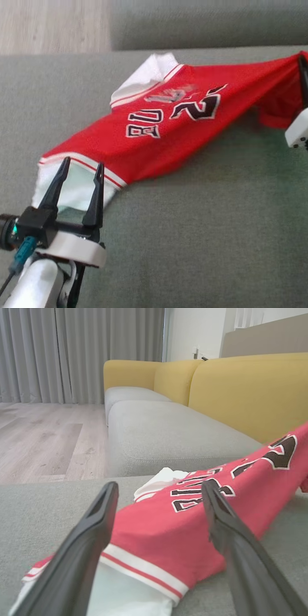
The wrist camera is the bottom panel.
Operator: Would you say the yellow backrest at x=286, y=388 is behind the spot at x=227, y=330, depth-wise, from the camera's view? Yes or no?
Robot: No.
Operator: Distance of the spot at x=105, y=380 from the lens in feet?
Robot: Approx. 9.2ft.
Operator: What's the depth to the spot at x=237, y=343 in feet?
Robot: Approx. 5.0ft.
Operator: Along the viewing direction, how far away is the spot at x=139, y=562 in feet?
Robot: Approx. 0.6ft.
Operator: Guess how far the spot at x=129, y=369 is from the lens. Report lengths in feet.
Robot: Approx. 8.8ft.
